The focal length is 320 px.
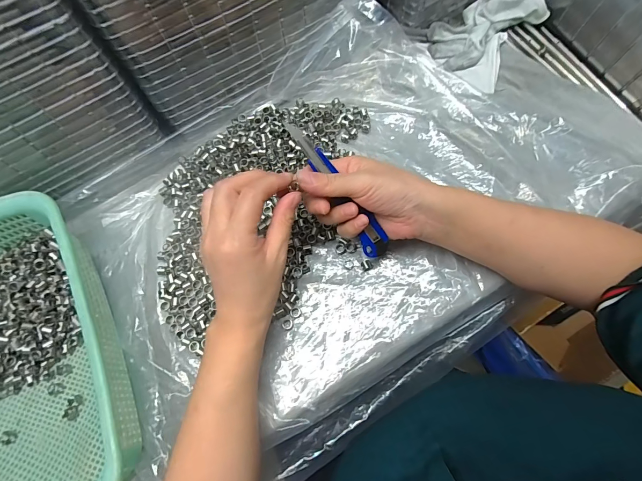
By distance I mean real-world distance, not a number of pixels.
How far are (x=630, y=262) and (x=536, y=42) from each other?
0.989 feet

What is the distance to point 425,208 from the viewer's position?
0.270 m

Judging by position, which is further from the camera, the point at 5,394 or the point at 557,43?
the point at 557,43

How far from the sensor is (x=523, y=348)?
0.702m

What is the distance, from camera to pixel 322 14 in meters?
0.353

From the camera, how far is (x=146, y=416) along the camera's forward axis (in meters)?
0.295

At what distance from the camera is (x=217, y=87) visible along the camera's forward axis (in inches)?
14.01

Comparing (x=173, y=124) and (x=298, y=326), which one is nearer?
(x=298, y=326)

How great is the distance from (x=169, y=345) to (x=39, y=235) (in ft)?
0.579

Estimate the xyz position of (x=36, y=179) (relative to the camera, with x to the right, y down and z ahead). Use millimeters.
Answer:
(-280, -61, 316)

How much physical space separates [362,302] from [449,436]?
131 millimetres

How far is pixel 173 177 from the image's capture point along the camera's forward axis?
37.6 cm

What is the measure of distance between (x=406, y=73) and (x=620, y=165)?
0.812ft

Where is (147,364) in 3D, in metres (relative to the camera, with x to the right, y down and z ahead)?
(-0.168, 0.120, 0.311)

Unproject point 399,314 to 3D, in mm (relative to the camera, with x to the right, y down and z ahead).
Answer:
(78, 73, 317)

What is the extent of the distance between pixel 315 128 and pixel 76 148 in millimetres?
247

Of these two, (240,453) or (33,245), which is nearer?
(240,453)

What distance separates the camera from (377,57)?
0.389 metres

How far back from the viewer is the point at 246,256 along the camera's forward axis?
0.231 metres

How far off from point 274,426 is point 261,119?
0.327m

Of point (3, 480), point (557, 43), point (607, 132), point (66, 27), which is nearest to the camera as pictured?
point (66, 27)

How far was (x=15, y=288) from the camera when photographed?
322mm

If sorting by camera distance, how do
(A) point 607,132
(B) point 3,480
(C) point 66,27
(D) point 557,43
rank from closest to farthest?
(C) point 66,27 → (B) point 3,480 → (A) point 607,132 → (D) point 557,43
